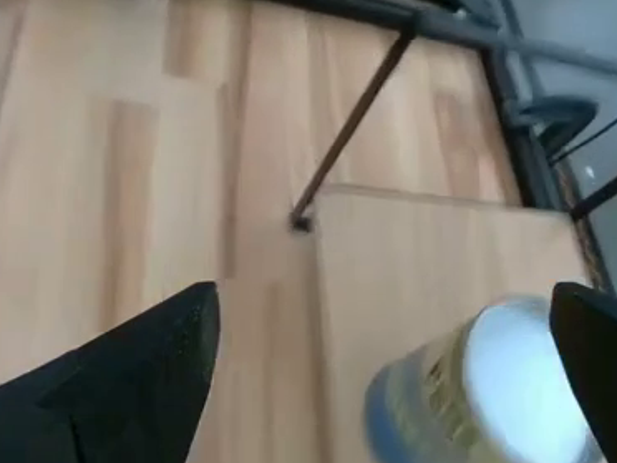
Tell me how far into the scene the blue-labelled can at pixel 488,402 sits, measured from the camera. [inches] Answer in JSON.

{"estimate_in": 7.4}

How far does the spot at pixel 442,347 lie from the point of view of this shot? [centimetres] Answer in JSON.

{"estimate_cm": 21.5}

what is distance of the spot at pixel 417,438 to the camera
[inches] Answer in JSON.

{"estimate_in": 8.9}

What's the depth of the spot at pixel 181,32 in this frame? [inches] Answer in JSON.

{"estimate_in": 16.3}

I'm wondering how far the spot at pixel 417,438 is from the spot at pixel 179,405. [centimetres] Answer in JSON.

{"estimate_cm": 16.5}

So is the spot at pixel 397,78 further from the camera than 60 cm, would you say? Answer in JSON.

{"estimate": false}

